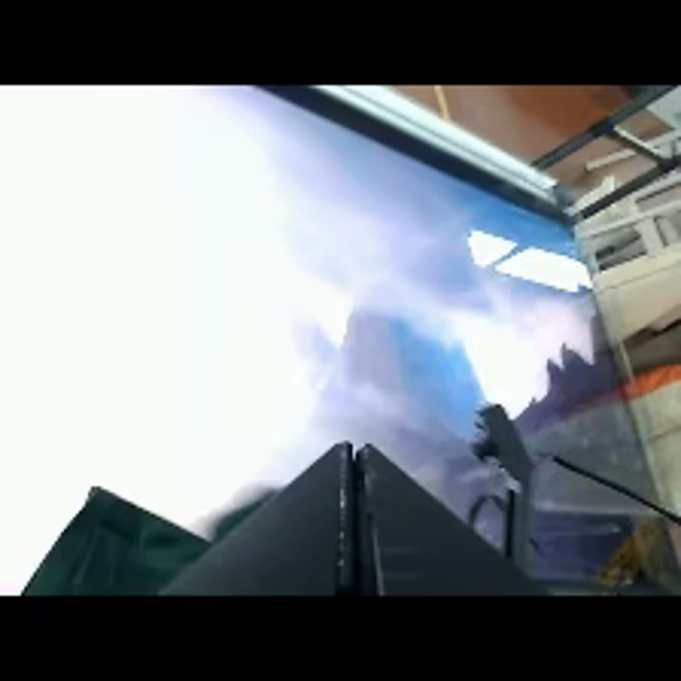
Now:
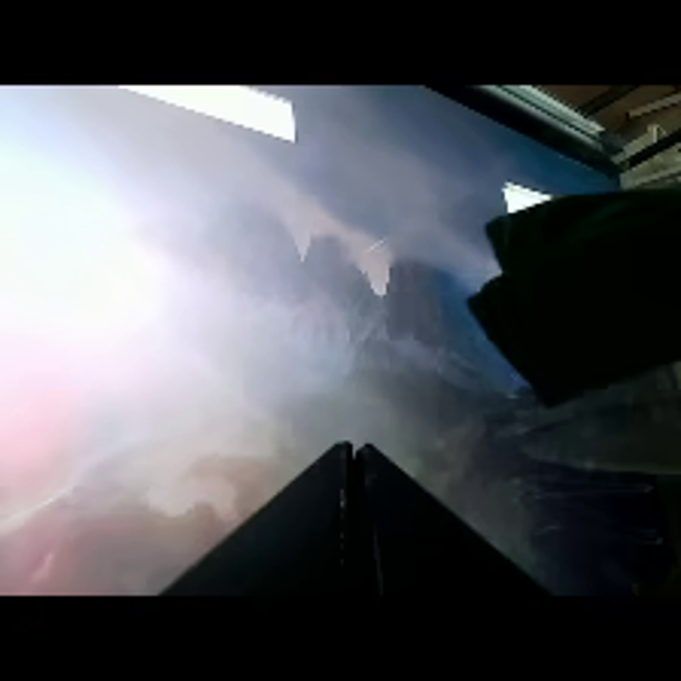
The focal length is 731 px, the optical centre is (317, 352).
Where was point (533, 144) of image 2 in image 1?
[487, 197]
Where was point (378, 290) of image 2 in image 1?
[335, 339]
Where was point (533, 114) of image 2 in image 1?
[486, 168]
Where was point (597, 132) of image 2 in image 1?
[550, 186]
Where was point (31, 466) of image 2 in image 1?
out of view
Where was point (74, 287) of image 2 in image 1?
[35, 341]
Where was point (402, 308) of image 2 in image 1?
[362, 356]
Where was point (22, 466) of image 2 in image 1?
out of view
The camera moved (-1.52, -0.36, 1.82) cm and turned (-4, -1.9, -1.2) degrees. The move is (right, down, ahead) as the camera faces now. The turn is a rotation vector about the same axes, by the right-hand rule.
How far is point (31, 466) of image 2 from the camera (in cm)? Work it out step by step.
Same point in image 1: out of view, so can't triangulate
Depth ≈ 50.0 cm
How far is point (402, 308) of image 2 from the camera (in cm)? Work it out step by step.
Same point in image 1: (362, 356)
Lens distortion: small
With the camera's turn undone = (362, 356) rotated by (4, 1.9, 1.2) degrees = (387, 306)
Shift in x = 387 - 402 = -15 px
Pixels from centre = 387 - 317 = 70 px
Depth = (focal length * move right - pixels from centre * move ahead) / shift = (731 * (-1.52) - 70 * 1.82) / (-15) = (-1111.12 - 127.4) / (-15) = -1238.52 / (-15) = 82.6 cm
